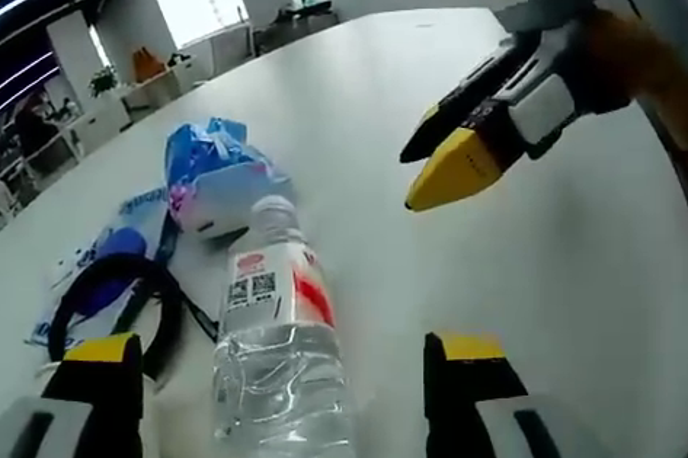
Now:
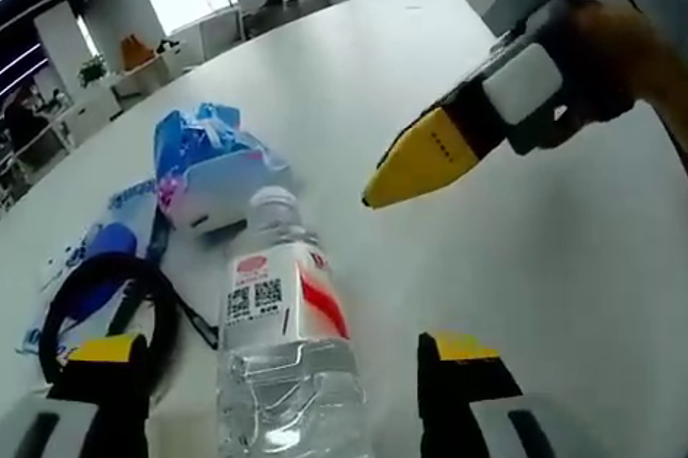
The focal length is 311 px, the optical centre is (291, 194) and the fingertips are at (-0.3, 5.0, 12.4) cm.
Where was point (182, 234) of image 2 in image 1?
[189, 238]
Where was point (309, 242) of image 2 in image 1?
[302, 242]
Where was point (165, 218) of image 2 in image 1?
[174, 223]
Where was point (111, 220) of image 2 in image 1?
[121, 224]
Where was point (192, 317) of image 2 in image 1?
[196, 313]
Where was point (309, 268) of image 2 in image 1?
[301, 264]
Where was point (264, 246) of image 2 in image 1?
[262, 245]
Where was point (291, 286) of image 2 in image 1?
[284, 279]
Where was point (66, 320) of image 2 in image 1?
[74, 315]
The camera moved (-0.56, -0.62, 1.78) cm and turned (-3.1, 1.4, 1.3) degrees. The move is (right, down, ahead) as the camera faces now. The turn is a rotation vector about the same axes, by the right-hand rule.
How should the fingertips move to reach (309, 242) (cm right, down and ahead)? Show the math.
Match in image 1: (302, 242)
Lens distortion: small
Without the rotation = (302, 242) rotated by (3.1, -1.4, -1.3) degrees = (295, 225)
Parallax in y = 225 − 242 = -17 px
Pixels from centre = 225 − 194 = 31 px
Depth = (focal length × move down − pixels from centre × move ahead) ÷ parallax = (311 × (-0.62) − 31 × 1.78) ÷ (-17) = (-192.82 − 55.18) ÷ (-17) = -248 ÷ (-17) = 14.6 cm
Right of the camera = (x − centre x) × depth ÷ focal length = (309 − 291) × 14.6 ÷ 311 = 0.8 cm
Down from the camera = (y − centre y) × depth ÷ focal length = (242 − 194) × 14.6 ÷ 311 = 2.3 cm
From the fingertips = (right, down, depth) − fingertips = (0.8, 2.3, 14.6) − (-0.3, 5.0, 12.4) = (1.1, -2.7, 2.2) cm
If I closed now, would that point be between the fingertips? no
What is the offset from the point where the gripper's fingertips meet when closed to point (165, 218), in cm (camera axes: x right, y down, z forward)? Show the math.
Match in image 1: (174, 223)
Lens distortion: small
Without the rotation = (174, 223) rotated by (3.1, -1.4, -1.3) degrees = (166, 209)
Parallax in y = 209 − 218 = -9 px, too small to triangulate
Estimated depth ≈ 27.7 cm
Right of the camera ≈ -12.0 cm
Down from the camera ≈ 2.3 cm
From the fingertips = (right, down, depth) − fingertips = (-12.0, 2.3, 27.7) − (-0.3, 5.0, 12.4) = (-11.7, -2.7, 15.3) cm
If I closed now, would that point be between the fingertips? no
